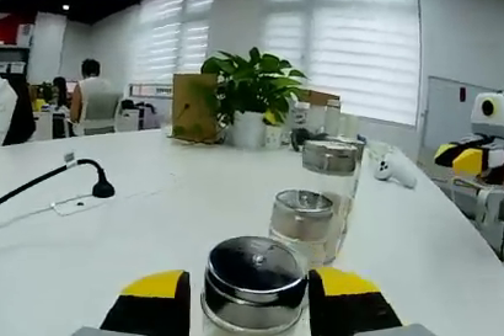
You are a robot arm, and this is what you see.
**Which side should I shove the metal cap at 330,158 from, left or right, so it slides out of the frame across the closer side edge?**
left

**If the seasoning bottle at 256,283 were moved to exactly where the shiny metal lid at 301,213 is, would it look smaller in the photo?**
yes

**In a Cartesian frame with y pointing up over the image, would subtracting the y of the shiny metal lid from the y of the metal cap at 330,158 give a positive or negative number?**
positive

